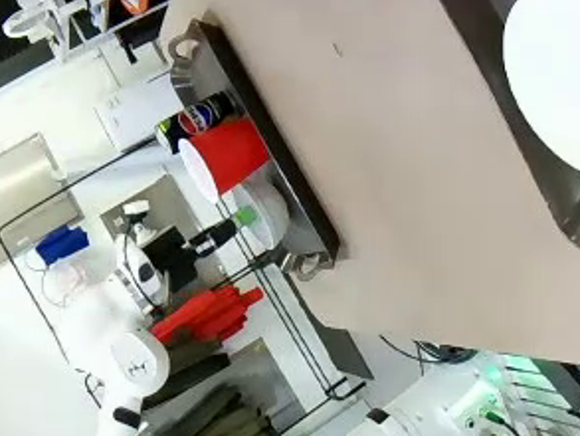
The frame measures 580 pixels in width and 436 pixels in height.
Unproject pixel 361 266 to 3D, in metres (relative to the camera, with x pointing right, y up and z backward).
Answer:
(0.095, -0.064, -0.953)

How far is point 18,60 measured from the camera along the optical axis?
371.3 centimetres

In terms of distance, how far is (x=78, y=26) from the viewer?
10.336 ft

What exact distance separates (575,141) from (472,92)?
0.170 metres

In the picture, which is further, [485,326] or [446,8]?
[485,326]

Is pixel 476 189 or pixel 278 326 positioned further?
pixel 278 326

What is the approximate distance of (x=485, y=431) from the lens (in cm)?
107.6

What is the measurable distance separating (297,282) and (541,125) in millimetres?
874

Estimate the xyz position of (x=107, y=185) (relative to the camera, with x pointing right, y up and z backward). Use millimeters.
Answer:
(-990, 185, -3825)

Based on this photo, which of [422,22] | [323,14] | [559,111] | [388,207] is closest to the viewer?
[559,111]

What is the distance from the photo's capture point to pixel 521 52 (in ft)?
1.247

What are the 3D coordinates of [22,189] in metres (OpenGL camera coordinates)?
(-1.452, 0.172, -3.726)

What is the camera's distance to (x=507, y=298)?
655 mm

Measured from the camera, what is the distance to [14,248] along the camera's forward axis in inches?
145.70

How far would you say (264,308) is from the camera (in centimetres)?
404.9

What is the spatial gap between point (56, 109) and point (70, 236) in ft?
2.267

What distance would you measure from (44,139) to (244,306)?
1.423m

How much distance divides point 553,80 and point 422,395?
0.822 metres

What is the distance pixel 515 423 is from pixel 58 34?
2581 millimetres

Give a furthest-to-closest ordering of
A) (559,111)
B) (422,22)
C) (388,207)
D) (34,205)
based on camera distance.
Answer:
(34,205) → (388,207) → (422,22) → (559,111)

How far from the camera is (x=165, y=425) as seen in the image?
3898mm

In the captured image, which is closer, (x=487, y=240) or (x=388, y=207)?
(x=487, y=240)

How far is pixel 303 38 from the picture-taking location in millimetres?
750
